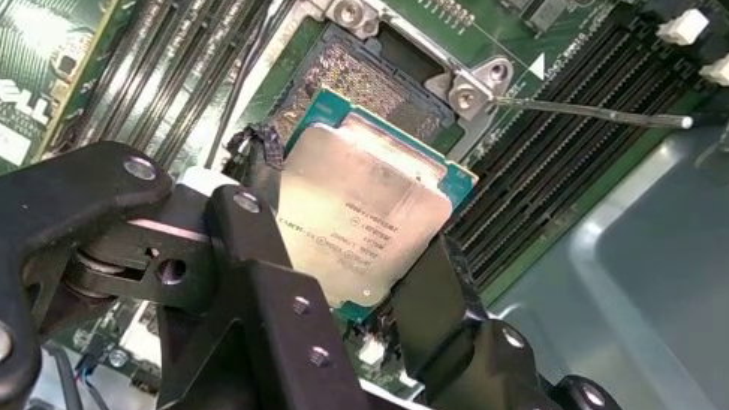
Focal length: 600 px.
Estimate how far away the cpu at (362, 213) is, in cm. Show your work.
Actual size ≈ 4.4 cm
Endpoints: (281, 163), (423, 252)
Apparent size = √((423 − 281)² + (252 − 163)²) = 168 px
Distance from the camera = focal length × actual size / apparent size = 600 × 4.4 / 168 = 15.7 cm
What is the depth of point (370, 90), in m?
0.19
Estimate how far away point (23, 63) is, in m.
0.19
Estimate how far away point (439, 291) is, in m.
0.14
